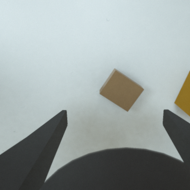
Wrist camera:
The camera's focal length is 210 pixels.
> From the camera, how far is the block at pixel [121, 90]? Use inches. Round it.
11 inches
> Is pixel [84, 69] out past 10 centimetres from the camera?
yes
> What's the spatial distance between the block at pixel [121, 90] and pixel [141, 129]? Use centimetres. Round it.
8 centimetres
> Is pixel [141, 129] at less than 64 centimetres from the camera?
yes
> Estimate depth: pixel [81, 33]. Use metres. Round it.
0.29 metres
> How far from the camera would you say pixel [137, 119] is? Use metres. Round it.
0.32 metres
